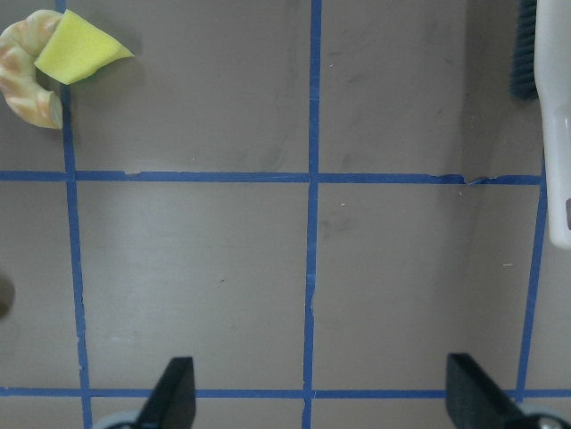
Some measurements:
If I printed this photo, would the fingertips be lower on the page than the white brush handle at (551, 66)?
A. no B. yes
B. yes
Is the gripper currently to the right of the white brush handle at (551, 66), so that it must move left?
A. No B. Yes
A. No
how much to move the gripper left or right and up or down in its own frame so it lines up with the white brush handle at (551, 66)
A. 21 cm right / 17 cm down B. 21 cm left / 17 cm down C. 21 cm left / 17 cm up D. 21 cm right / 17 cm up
D. 21 cm right / 17 cm up
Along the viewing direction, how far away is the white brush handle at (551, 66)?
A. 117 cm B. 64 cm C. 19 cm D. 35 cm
D. 35 cm
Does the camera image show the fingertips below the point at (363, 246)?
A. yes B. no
A. yes
